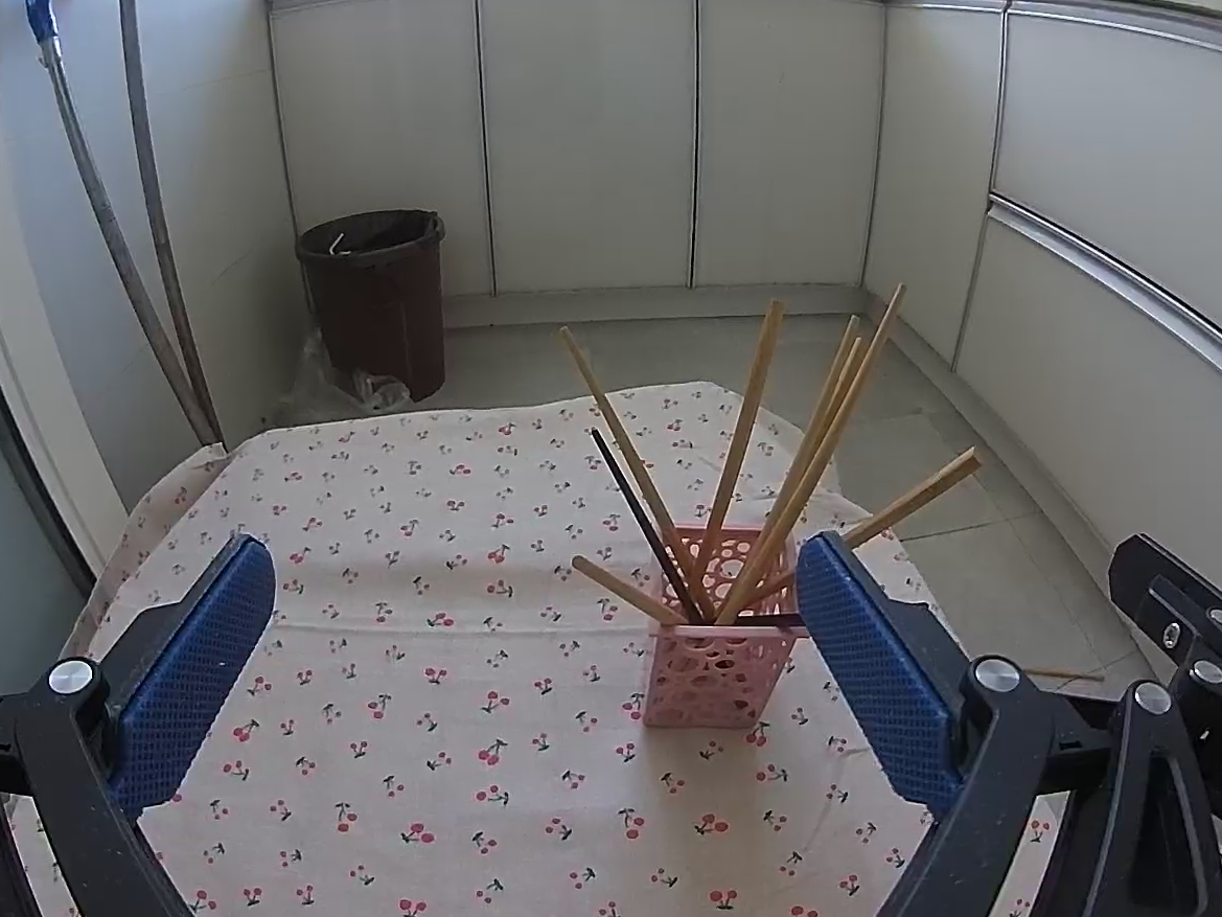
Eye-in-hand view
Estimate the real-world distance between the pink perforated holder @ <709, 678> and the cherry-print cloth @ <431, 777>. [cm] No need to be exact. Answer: 16
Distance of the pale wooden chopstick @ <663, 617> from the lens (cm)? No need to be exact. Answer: 28
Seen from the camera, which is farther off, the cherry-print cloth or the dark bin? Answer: dark bin
